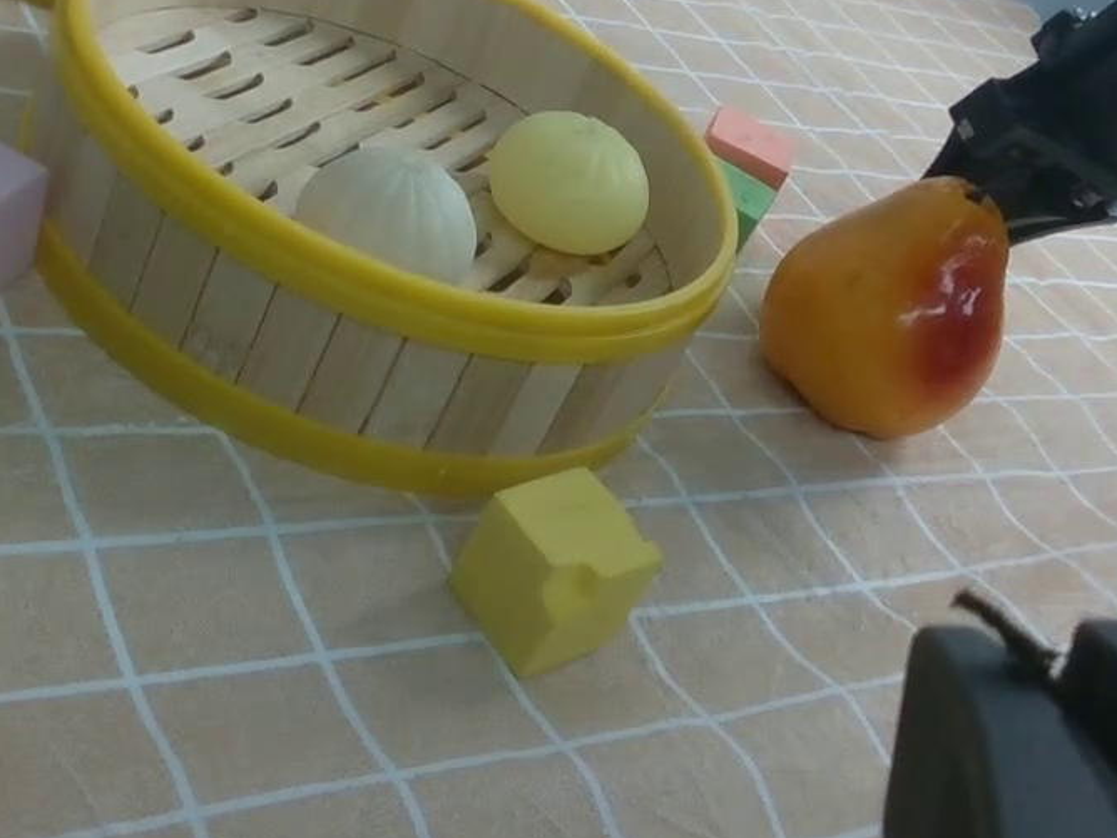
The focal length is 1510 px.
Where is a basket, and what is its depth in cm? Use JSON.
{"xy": [278, 40], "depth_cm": 54.5}
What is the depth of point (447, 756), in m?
0.350
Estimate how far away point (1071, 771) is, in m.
0.094
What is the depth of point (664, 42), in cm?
78.1
